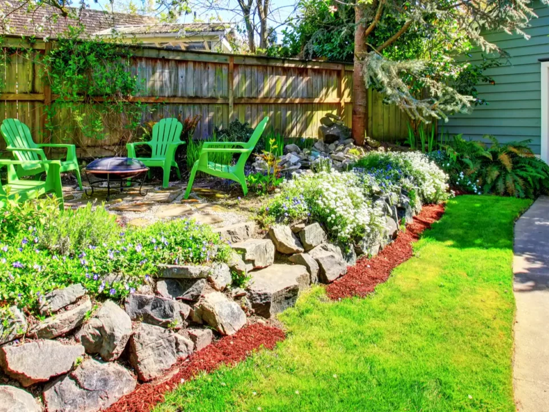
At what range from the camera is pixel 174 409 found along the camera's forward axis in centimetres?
237

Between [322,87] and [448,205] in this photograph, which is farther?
[322,87]

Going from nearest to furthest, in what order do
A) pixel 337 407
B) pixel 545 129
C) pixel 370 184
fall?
pixel 337 407 → pixel 370 184 → pixel 545 129

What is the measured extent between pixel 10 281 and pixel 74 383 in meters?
0.57

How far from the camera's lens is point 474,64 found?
9326 millimetres

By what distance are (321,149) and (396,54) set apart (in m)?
2.67

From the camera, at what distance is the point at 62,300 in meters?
2.50

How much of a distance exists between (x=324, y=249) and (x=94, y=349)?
2.10 meters

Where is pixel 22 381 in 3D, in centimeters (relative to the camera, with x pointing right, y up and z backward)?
(-114, -79, -226)

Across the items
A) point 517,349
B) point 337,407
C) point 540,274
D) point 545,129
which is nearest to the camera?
point 337,407

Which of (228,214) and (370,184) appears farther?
(370,184)

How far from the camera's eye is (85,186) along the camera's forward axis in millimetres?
5795

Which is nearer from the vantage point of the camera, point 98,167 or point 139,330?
point 139,330

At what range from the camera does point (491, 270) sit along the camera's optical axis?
4.20 metres

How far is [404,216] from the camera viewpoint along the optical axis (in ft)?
17.9

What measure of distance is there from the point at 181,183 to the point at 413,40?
213 inches

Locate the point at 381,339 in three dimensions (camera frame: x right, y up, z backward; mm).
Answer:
(670, -833, -3036)

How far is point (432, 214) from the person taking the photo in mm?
5987

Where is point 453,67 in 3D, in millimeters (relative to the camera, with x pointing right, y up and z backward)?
(3230, 2487, -8716)

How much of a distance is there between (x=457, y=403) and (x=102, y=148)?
5.52m

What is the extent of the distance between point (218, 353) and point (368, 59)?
19.2ft

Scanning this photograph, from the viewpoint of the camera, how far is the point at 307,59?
336 inches

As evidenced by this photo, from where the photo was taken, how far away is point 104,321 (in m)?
2.55
